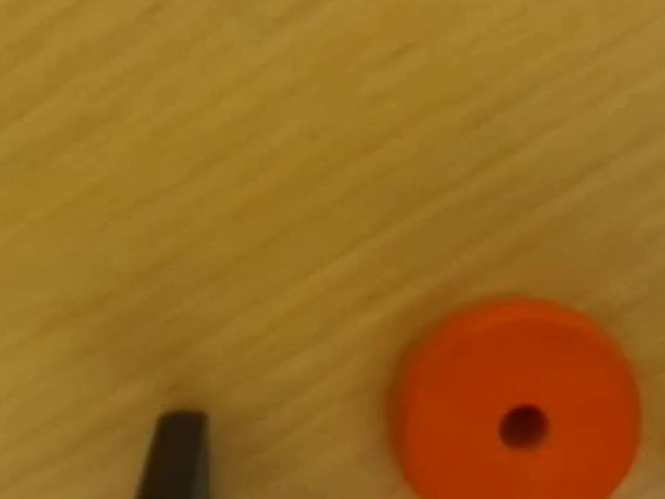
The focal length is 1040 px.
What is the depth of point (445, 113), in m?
0.144
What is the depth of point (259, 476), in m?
0.158
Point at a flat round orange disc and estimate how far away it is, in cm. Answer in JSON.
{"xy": [515, 476], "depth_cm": 14.6}
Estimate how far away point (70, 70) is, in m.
0.141
